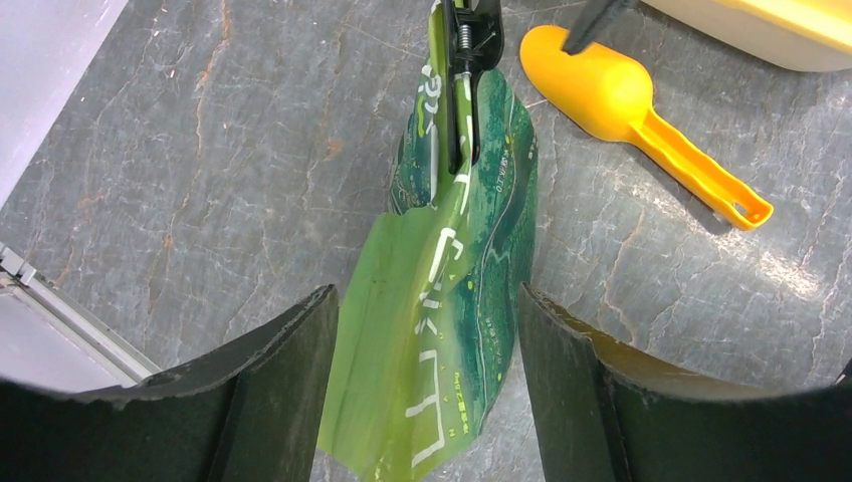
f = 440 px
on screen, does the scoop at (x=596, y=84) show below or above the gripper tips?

In the picture, the scoop at (x=596, y=84) is above the gripper tips.

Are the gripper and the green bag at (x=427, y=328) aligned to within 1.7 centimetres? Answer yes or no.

no

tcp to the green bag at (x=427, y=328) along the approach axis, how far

I'd say 0.4 inches.

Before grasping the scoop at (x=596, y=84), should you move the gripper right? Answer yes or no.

yes

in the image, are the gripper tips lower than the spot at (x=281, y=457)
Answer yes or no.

No.

